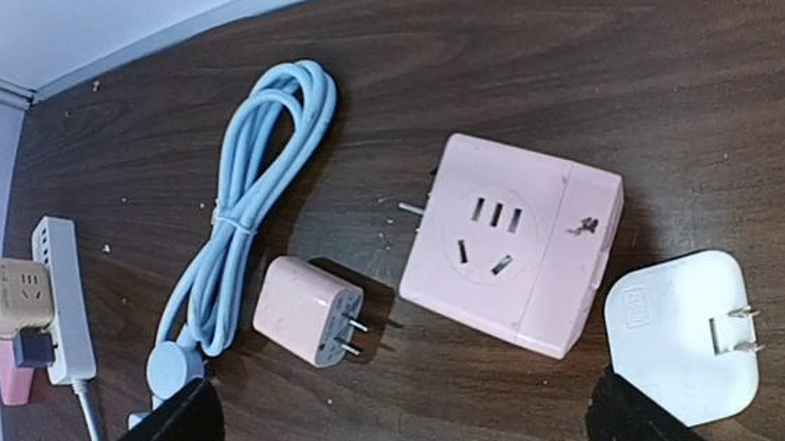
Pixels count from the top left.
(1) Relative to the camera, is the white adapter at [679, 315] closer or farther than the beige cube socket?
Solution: closer
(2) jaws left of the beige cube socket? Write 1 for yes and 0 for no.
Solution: 0
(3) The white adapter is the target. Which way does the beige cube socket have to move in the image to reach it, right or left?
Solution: right
